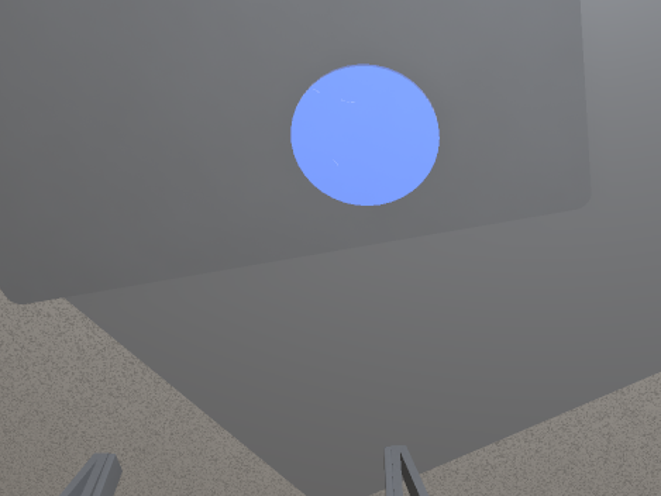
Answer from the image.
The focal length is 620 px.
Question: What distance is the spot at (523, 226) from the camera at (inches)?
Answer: About 16.7 in.

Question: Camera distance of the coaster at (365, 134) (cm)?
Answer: About 39.5 cm.

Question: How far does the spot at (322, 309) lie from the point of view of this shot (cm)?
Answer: About 48.4 cm.

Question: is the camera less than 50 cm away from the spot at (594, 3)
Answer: Yes.

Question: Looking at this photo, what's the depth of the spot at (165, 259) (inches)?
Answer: About 18.6 in.

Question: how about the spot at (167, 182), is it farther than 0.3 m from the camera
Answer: Yes.

